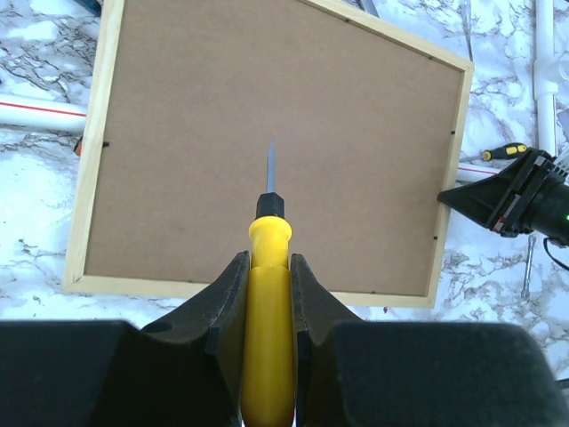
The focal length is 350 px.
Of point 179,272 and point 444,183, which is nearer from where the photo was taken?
point 179,272

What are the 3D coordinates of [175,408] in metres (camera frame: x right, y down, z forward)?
(-0.013, 0.023, 0.041)

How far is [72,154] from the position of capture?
1.076 ft

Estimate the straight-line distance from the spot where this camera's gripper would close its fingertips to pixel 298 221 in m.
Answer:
0.230

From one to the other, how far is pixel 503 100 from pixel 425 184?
270mm

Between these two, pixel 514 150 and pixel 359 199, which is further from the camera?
pixel 514 150

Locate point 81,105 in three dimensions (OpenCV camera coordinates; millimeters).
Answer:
(-199, -108, 332)

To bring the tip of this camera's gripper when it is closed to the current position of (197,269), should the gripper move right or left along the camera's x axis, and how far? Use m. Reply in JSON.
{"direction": "left", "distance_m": 0.078}

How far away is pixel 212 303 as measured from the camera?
0.300ft

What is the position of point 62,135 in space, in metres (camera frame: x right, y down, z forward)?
(-0.212, -0.078, 0.325)

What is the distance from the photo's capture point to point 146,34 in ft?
1.025

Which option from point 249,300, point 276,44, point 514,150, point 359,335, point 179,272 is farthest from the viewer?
point 514,150

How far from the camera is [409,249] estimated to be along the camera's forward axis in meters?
0.449

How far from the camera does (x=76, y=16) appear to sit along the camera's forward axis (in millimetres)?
335

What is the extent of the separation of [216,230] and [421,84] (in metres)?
0.319

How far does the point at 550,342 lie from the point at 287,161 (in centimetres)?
57.4

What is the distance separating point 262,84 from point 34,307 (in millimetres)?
300

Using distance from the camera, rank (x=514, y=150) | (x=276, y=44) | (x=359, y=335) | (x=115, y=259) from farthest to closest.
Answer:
(x=514, y=150), (x=276, y=44), (x=115, y=259), (x=359, y=335)

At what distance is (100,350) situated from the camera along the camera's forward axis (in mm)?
32

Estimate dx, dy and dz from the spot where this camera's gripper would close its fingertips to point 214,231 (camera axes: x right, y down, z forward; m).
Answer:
(-0.063, -0.006, 0.185)

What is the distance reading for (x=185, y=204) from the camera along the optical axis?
0.325 m

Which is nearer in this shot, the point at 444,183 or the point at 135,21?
the point at 135,21

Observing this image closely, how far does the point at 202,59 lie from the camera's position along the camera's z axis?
13.09 inches

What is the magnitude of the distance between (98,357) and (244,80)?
35.3cm

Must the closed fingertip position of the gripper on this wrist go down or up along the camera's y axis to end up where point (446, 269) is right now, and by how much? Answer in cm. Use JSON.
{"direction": "down", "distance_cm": 5.7}

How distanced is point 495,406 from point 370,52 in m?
0.440

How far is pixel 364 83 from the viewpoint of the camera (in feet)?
1.331
